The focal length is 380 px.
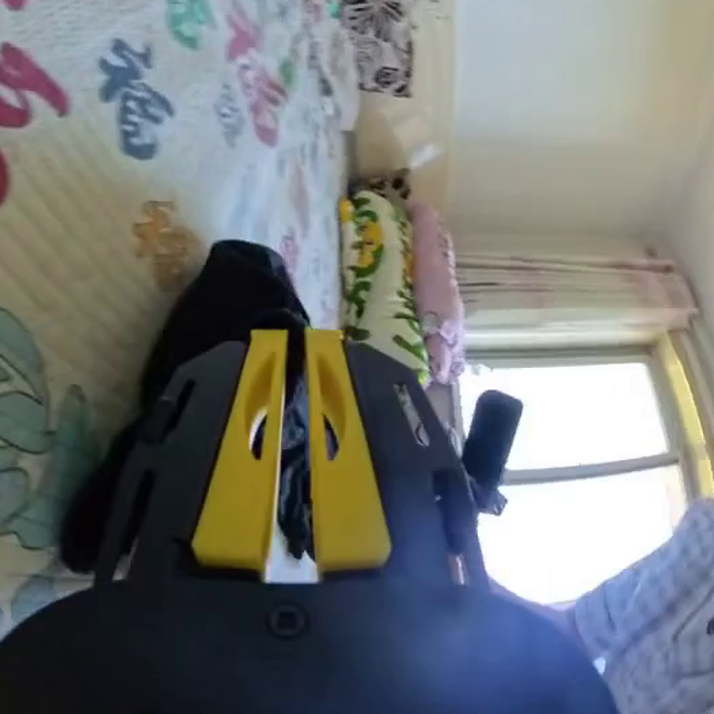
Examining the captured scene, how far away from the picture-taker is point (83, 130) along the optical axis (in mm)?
135

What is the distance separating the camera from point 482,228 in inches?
91.59

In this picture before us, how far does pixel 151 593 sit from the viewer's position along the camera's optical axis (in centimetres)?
4.7

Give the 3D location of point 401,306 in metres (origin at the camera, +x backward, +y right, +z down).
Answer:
(-1.432, 0.169, -0.189)

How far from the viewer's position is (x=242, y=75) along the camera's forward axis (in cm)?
33.9

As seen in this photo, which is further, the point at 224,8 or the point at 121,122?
the point at 224,8

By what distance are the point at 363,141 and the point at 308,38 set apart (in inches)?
40.89

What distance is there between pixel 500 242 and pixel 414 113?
1037 millimetres

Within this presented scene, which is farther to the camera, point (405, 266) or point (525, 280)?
point (525, 280)

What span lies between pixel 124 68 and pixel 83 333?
0.528 feet

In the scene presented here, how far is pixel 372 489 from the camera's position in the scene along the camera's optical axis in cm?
7.6

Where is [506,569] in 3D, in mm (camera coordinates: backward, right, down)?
(-1650, 752, 1029)

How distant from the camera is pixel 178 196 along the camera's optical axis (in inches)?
9.21

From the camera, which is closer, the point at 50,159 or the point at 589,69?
the point at 50,159

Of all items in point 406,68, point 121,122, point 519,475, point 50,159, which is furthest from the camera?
point 519,475

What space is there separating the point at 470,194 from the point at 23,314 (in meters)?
2.37

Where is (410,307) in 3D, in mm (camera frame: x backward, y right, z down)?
(-1481, 212, -190)

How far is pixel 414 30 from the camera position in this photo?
126.7 cm

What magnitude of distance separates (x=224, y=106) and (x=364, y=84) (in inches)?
52.41

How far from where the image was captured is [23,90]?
92 mm

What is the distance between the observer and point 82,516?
0.468ft

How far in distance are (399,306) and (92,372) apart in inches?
51.93

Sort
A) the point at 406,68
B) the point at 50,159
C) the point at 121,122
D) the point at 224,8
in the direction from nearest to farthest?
the point at 50,159 → the point at 121,122 → the point at 224,8 → the point at 406,68
